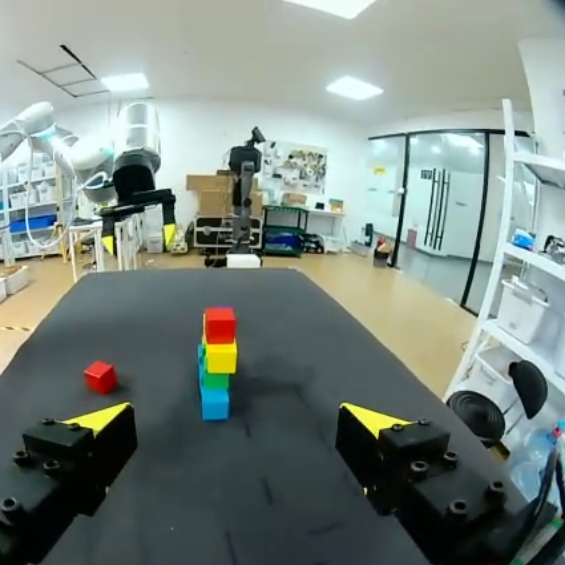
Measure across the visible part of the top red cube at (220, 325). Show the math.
Actual span: about 3.7 cm
Edges: (220, 309), (220, 343)
Span in pixels = 343 - 309 = 34 px
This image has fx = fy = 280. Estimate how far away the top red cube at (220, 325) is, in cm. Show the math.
Distance from the camera = focal length * actual span / span in pixels = 280 * 3.7 / 34 = 30.5 cm
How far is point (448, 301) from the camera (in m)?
2.985
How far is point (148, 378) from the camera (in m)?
0.373
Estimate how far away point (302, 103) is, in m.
3.649
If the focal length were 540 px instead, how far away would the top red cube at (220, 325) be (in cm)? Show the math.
Distance from the camera = focal length * actual span / span in pixels = 540 * 3.7 / 34 = 58.8 cm
